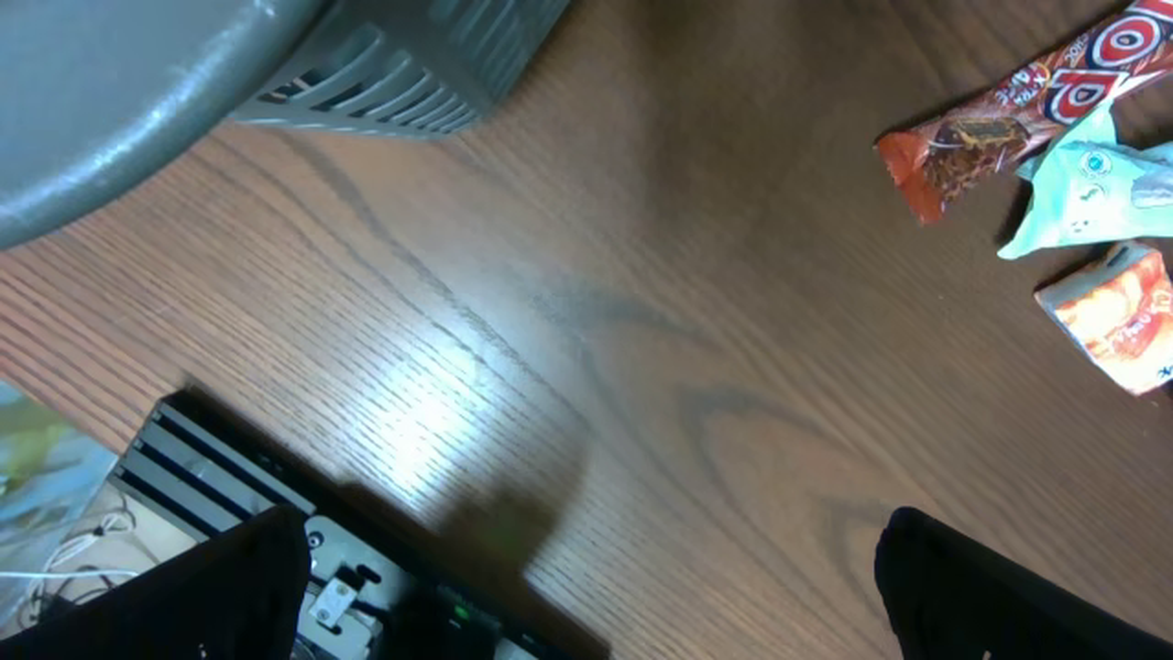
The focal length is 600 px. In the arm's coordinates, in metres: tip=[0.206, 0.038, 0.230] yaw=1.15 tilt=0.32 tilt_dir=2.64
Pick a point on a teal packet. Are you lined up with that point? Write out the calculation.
Teal packet: at (1102, 202)
Spot straight below the gripper: (578, 331)
Offset right in the image ≈ 0.252 m
Offset up in the image ≈ 0.070 m
Image right, in the arm's axes = (cos(yaw), sin(yaw)) = (cos(1.15), sin(1.15)) = (0.408, 0.913)
Image up, in the arm's axes = (-sin(yaw), cos(yaw)) = (-0.913, 0.408)
Move = offset right * image right + offset up * image up = 0.252 * (0.408, 0.913) + 0.070 * (-0.913, 0.408) = (0.039, 0.259) m
Target = tip + move = (0.206, 0.038) + (0.039, 0.259) = (0.245, 0.297) m
Distance to move = sqrt(0.039^2 + 0.259^2) = 0.262 m
Lined up (within 0.02 m)? 0.262 >= 0.02, so no
